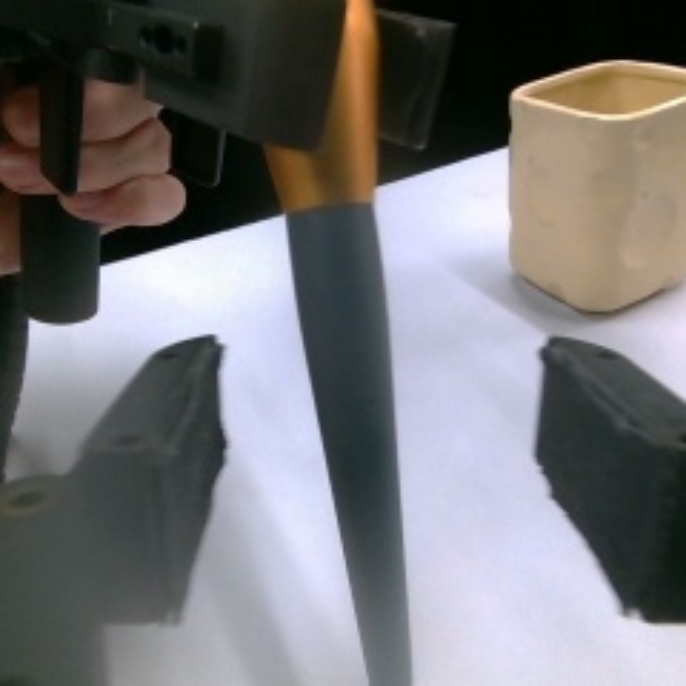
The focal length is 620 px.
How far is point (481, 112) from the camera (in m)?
0.917
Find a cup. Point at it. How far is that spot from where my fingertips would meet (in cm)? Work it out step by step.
Where the fingertips would meet: pixel (376, 378), depth ≈ 11.2 cm
Cup: pixel (615, 121), depth ≈ 26.9 cm
Forward = object depth − fingertip depth = 26.9 − 11.2 = 15.7 cm
Right of the fingertips ≈ 11.7 cm
Down from the fingertips ≈ -10.3 cm
Straight-line distance = √(forward² + right² + down²) = √(15.7² + 11.7² + (-10.3)²) = 22.1 cm
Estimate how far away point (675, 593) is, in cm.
7.4
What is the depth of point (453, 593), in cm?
21.6
